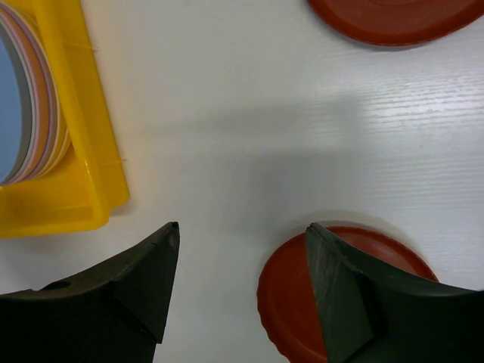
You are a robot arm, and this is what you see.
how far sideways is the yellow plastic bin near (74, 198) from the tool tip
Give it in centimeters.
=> 21.7 centimeters to the left
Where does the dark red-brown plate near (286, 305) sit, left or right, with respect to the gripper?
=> right
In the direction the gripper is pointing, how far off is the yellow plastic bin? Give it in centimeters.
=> ~15.5 centimeters
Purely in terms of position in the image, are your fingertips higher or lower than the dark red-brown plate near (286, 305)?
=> higher
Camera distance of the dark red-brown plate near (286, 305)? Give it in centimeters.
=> ~31.5 centimeters
